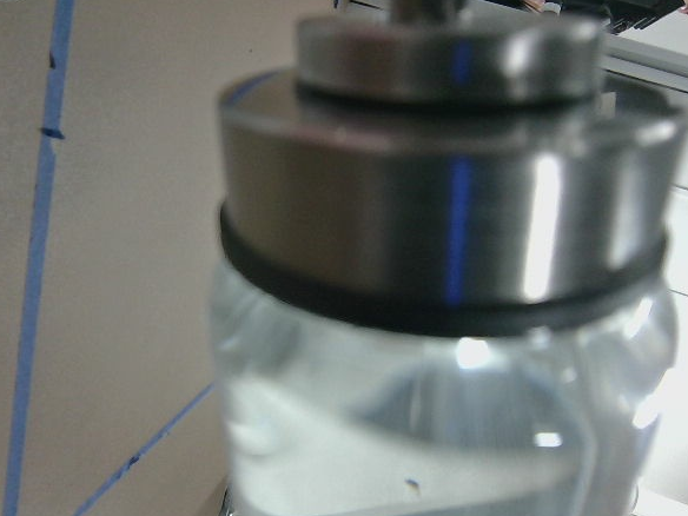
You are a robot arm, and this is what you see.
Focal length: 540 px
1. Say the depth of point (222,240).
40 centimeters
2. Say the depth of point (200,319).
47 centimeters
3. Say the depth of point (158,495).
52 centimeters
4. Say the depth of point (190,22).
31 centimeters
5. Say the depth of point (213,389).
57 centimeters
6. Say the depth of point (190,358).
48 centimeters
